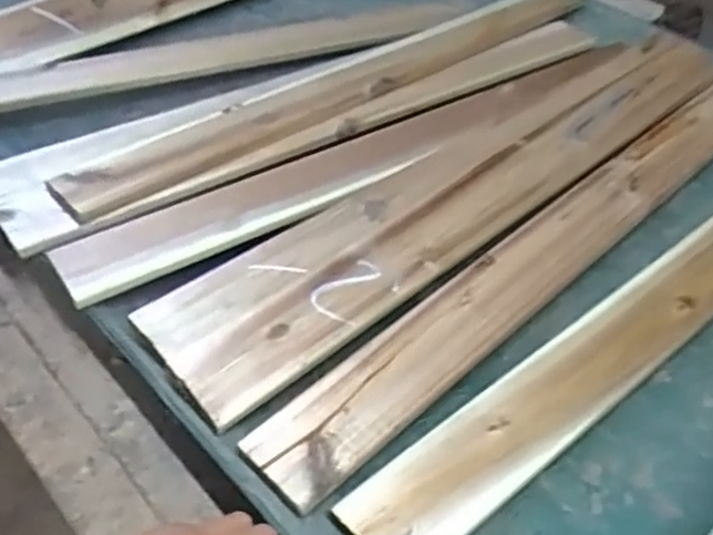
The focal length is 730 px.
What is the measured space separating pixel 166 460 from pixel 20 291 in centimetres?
24.2

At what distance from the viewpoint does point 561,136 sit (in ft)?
2.41

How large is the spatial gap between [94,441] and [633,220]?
50.3 centimetres

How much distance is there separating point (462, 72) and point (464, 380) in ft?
1.45

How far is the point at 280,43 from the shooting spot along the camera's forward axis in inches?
36.58

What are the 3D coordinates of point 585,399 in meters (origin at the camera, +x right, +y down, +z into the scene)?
(0.168, 0.096, 0.522)

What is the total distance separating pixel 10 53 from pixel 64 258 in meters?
0.40

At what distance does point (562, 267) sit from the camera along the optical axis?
2.075 feet

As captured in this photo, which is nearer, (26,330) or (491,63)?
(26,330)

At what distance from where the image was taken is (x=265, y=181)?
2.332ft

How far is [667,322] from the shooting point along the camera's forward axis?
580mm

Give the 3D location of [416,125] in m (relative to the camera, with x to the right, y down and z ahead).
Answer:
(0.065, -0.152, 0.780)

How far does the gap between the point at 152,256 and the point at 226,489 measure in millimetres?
226

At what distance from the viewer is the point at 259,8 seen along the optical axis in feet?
3.49

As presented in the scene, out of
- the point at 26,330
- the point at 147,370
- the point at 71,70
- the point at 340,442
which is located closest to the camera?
the point at 340,442

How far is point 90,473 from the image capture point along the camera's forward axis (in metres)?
0.55

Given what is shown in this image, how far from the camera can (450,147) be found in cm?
75.1

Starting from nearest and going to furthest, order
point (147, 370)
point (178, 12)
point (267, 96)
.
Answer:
point (147, 370), point (267, 96), point (178, 12)

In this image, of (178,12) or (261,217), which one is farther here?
(178,12)

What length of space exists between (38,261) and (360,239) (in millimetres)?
303

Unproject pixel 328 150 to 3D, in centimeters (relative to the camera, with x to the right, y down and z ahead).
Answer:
(-2.8, -12.0, 74.6)

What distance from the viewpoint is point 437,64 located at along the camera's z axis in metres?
0.87
